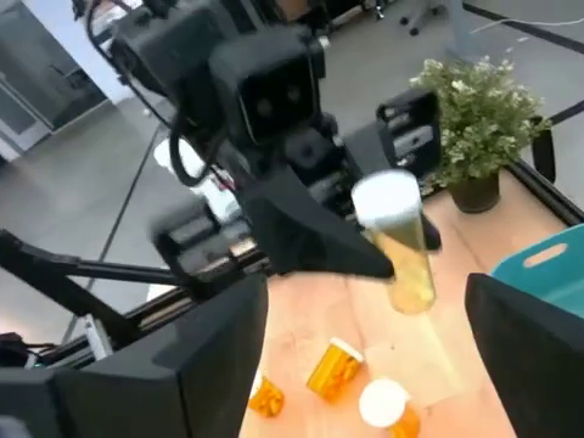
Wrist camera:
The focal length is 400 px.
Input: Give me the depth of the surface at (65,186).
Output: I'd estimate 481.5 cm.
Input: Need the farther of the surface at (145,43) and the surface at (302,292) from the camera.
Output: The surface at (302,292) sits farther back.
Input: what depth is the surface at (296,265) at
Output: Somewhere near 21.1 cm.
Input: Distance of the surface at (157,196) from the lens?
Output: The surface at (157,196) sits about 338.6 cm away.
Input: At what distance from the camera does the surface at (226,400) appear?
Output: 7.7 cm, roughly.
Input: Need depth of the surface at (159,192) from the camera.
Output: Around 343.6 cm.
